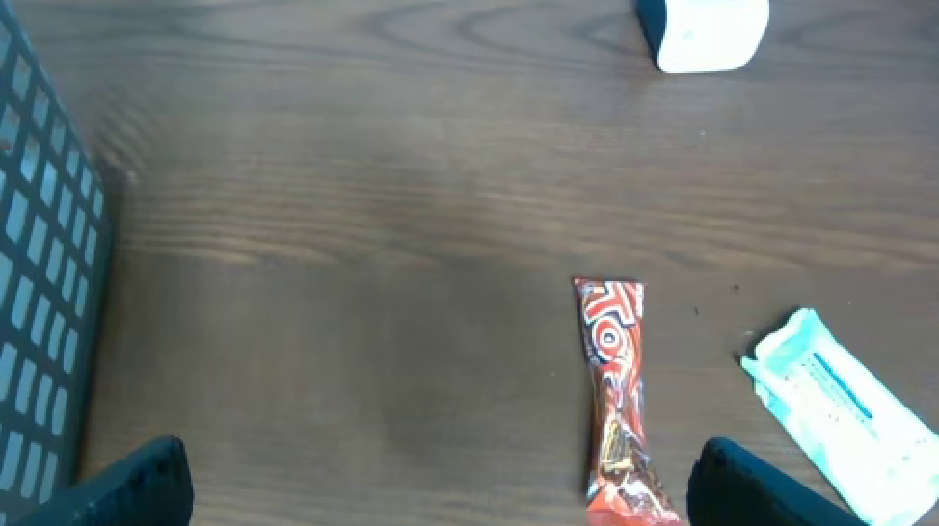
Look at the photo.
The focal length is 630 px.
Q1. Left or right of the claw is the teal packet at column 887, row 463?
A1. Right

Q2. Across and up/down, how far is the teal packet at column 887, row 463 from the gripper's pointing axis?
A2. Right by 27.1 cm; down by 20.5 cm

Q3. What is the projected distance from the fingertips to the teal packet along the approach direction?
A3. Roughly 20.8 cm

